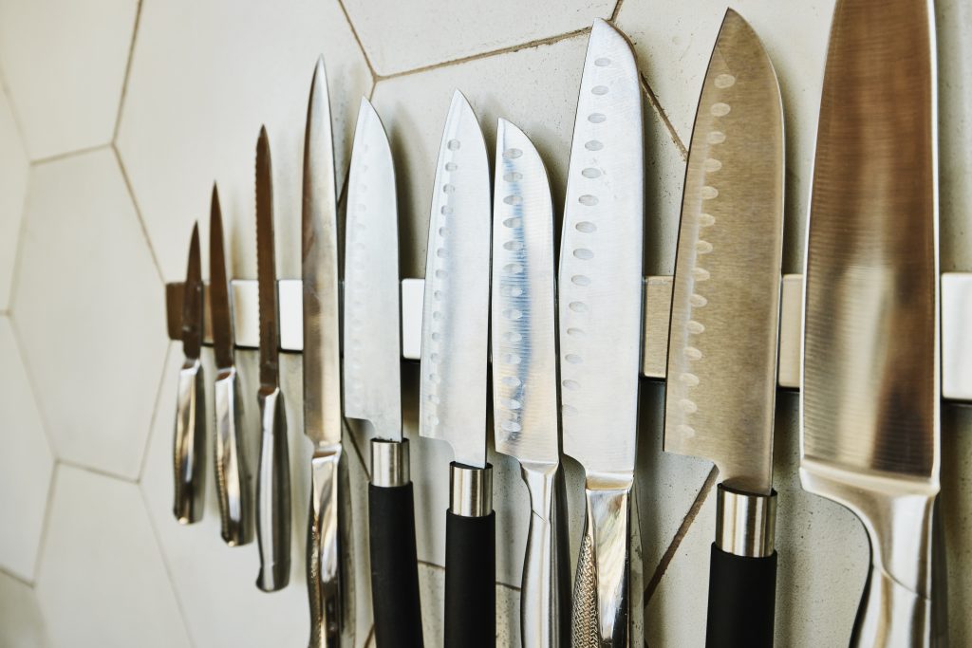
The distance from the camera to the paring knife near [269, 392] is 38 cm.
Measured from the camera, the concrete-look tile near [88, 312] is 53 cm away.
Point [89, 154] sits 52 cm from the camera.
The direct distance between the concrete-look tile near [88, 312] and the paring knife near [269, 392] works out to 22 cm.
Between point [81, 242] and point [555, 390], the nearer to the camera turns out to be point [555, 390].
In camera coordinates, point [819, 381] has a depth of 25 cm.
